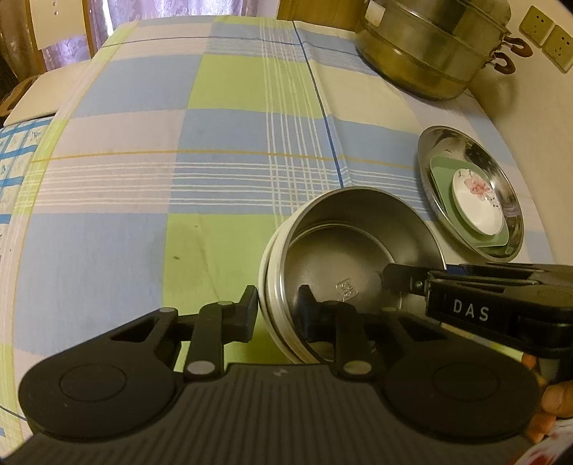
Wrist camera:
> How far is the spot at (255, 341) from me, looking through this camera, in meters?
0.200 m.
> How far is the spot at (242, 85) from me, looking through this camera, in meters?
0.332 m.
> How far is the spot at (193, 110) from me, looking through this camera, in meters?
0.297 m.
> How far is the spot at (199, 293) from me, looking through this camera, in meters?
0.210 m.
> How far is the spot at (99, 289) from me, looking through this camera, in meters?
0.191 m.
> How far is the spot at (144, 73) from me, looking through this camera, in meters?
0.319 m.
